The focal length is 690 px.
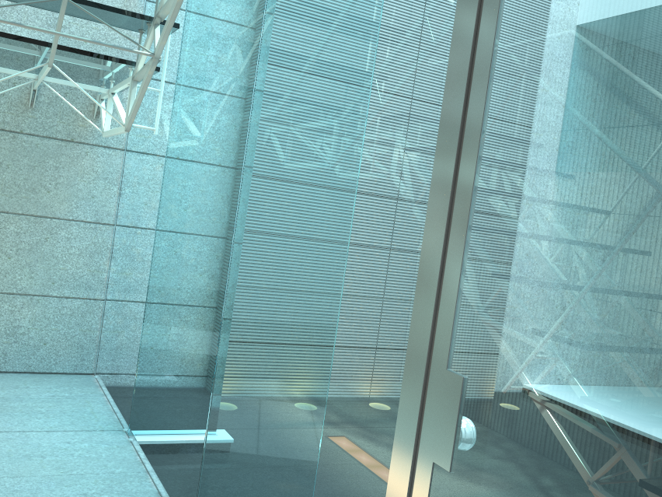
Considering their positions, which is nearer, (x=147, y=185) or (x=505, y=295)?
(x=505, y=295)

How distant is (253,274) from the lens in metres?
1.81

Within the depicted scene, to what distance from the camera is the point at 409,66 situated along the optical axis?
1.25 m

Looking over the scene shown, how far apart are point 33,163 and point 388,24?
2.65 m

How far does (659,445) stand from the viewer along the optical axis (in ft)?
2.42

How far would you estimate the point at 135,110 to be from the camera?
2.65 m

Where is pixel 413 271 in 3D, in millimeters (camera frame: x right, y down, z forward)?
(140, 38, 1171)

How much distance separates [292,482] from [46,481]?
123cm

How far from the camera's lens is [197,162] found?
2.38m

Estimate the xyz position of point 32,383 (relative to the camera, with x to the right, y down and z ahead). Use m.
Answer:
(-1.47, 0.66, 3.38)

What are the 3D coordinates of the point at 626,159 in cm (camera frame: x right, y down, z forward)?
(34, -10, 81)

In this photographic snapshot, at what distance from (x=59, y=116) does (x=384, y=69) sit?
2.62 m

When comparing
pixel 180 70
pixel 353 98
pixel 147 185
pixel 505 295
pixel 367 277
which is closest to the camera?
pixel 505 295

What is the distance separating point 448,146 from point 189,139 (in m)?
1.59

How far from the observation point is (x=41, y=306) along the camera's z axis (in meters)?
3.52

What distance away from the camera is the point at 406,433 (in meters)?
1.12

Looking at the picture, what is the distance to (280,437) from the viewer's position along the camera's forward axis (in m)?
1.56

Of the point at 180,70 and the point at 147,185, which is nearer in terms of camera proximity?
the point at 180,70

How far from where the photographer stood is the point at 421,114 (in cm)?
120

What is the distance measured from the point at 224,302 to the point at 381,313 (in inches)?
33.3

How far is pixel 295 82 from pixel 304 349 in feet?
2.17

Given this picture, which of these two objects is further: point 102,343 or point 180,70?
point 102,343

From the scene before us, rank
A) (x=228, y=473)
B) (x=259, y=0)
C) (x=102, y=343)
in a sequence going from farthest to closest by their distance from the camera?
1. (x=102, y=343)
2. (x=259, y=0)
3. (x=228, y=473)
